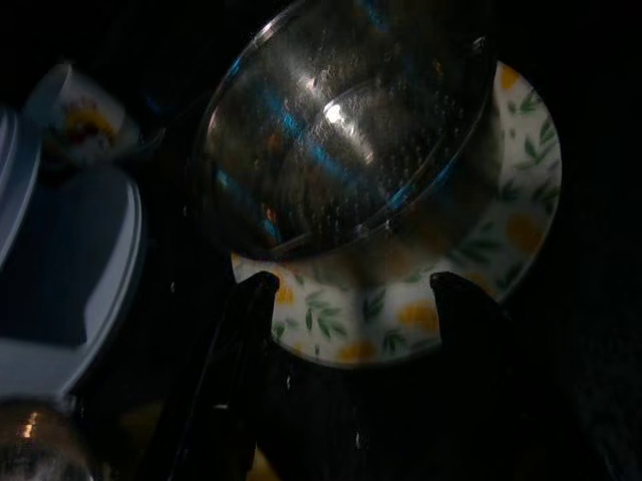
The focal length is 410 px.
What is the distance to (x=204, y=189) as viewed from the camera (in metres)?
0.212

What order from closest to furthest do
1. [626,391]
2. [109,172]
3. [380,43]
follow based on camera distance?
[626,391]
[380,43]
[109,172]

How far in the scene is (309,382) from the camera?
0.690 feet

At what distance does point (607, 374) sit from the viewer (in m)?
0.148

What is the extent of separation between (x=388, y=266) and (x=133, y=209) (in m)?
0.243

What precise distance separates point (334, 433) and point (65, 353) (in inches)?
7.95

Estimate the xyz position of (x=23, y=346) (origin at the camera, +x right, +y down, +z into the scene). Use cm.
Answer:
(-19.0, 7.0, 25.8)

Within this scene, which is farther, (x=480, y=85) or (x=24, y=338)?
(x=24, y=338)

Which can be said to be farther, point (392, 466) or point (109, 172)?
point (109, 172)

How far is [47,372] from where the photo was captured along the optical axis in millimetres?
277

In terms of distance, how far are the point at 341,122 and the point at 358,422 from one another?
16.4 cm

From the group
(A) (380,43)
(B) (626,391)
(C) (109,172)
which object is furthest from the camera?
(C) (109,172)

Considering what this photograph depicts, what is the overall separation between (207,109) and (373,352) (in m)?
0.158

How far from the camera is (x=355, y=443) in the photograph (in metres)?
0.185

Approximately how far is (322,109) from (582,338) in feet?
0.595

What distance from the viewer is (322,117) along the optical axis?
251 mm

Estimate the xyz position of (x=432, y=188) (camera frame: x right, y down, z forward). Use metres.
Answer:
(0.037, -0.016, 0.138)

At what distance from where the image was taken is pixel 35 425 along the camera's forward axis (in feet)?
0.652

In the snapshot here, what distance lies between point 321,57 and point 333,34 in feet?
0.049

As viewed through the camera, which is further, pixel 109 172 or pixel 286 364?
pixel 109 172

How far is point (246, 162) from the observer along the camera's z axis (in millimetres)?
237

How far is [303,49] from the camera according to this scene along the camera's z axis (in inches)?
9.13

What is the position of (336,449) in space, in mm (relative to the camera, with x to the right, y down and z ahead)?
(6, 99, 189)
